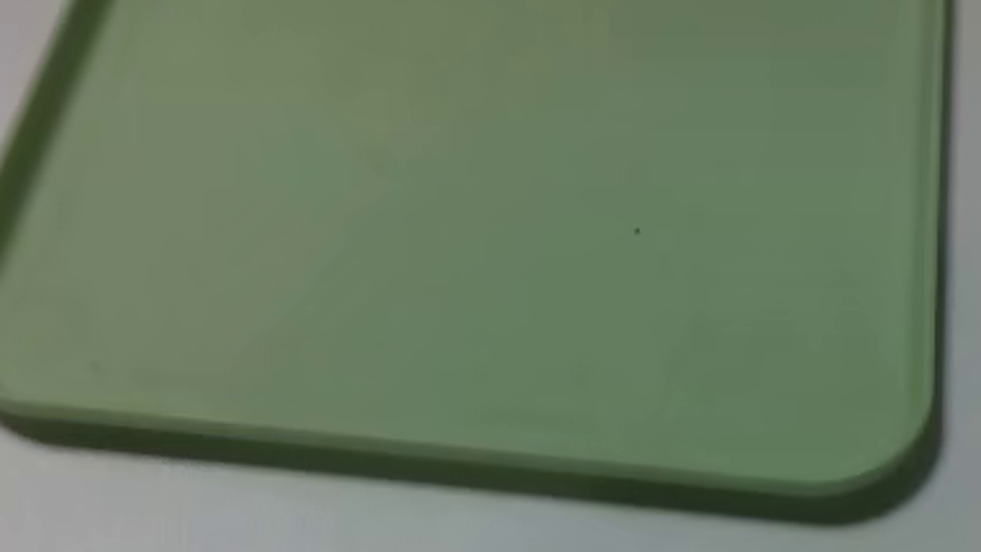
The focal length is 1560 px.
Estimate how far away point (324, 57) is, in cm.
47.1
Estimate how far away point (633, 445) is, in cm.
40.7
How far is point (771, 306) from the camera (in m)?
0.432
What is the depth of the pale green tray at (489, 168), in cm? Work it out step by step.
Real size ~ 26.6 cm
Edge pixels: (4, 160), (943, 192)
Size in the image = sqrt((943 - 4)**2 + (192 - 160)**2) = 940 px
Distance from the camera = focal length * real size / size in the image = 1560 * 26.6 / 940 = 44.1 cm
